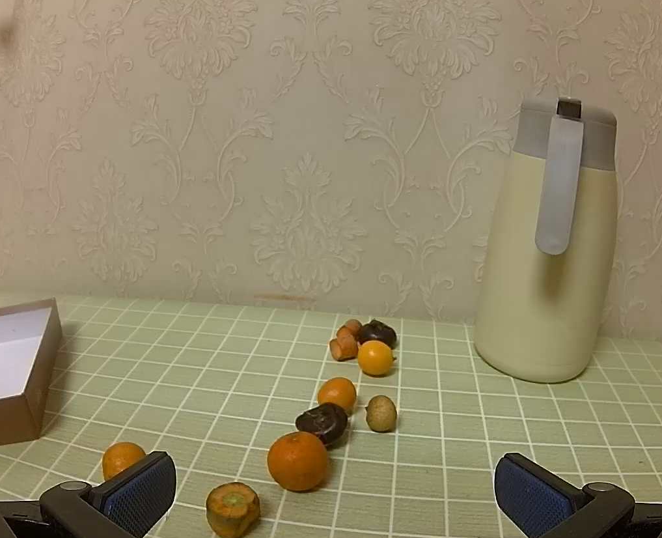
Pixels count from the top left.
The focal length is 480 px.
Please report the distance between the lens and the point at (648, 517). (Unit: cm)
approximately 7.1 cm
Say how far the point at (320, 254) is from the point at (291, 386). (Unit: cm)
approximately 19.3 cm
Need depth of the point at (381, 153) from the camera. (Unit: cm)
approximately 53.6 cm
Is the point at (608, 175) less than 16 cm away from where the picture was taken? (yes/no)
no
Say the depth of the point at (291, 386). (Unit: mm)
approximately 441 mm
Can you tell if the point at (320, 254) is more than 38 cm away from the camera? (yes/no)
yes
